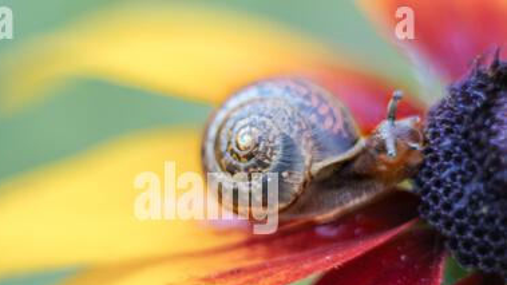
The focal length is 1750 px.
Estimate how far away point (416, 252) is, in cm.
13.8
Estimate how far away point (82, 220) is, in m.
0.155
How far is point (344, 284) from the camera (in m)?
0.138
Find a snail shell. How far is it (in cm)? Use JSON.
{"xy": [274, 138], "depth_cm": 13.6}
